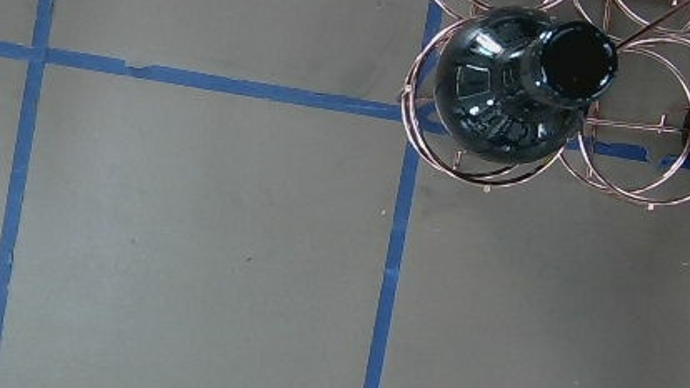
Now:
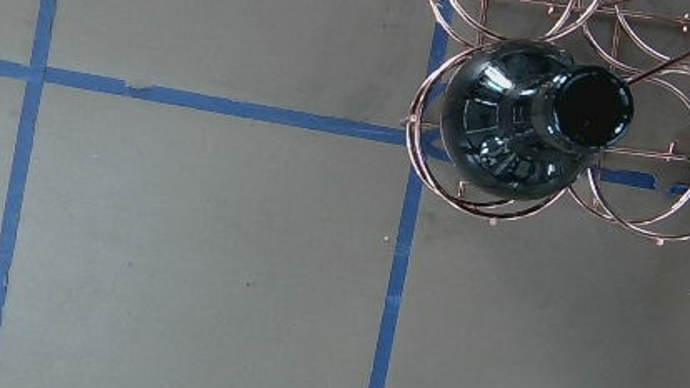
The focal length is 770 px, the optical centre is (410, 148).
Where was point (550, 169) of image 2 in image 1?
[541, 130]
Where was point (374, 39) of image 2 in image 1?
[369, 16]
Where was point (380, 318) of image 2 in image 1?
[379, 291]
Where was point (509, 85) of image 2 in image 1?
[498, 50]
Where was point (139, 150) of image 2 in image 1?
[140, 129]
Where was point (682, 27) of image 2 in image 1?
[672, 1]
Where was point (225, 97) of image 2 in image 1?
[224, 75]
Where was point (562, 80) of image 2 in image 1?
[548, 36]
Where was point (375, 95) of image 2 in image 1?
[371, 72]
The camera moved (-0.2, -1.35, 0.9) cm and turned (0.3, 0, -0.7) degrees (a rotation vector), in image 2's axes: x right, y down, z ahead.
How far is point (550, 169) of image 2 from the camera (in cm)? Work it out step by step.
Match in image 1: (541, 130)
Lens distortion: small
Corrected for the turn = (541, 130) rotated by (-0.3, 0, 0.7) degrees = (541, 136)
Shift in y = 136 - 169 = -33 px
Pixels from centre = 136 - 148 = -12 px
Depth = (focal length * move down - pixels from centre * move ahead) / shift = (770 * (-1.35) - (-12) * 0.9) / (-33) = (-1039.5 - (-10.8)) / (-33) = -1028.7 / (-33) = 31.2 cm
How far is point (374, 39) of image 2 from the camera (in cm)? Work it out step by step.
Match in image 1: (369, 16)
Lens distortion: small
Corrected for the turn = (369, 16) rotated by (-0.3, 0, 0.7) degrees = (371, 20)
Shift in y = 20 - 39 = -19 px
Pixels from centre = 20 - 148 = -128 px
Depth = (focal length * move down - pixels from centre * move ahead) / shift = (770 * (-1.35) - (-128) * 0.9) / (-19) = (-1039.5 - (-115.2)) / (-19) = -924.3 / (-19) = 48.6 cm
